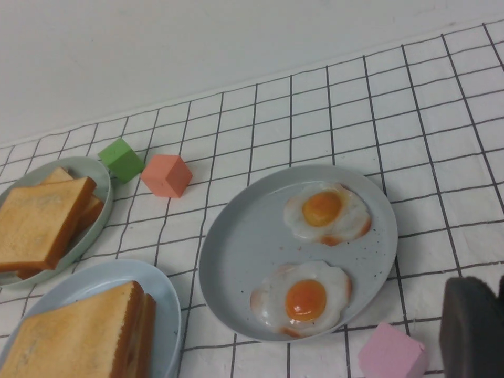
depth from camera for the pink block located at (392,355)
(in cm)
32.5 cm
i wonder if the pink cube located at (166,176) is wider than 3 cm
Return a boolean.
true
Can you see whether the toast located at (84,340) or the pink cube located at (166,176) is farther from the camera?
the pink cube
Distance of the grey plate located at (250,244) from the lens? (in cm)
46.4 cm
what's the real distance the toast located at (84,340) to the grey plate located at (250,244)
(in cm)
16.3 cm
